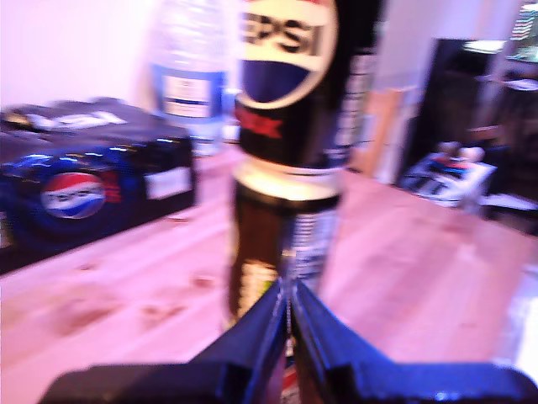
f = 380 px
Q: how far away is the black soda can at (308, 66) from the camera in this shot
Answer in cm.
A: 15.6 centimeters.
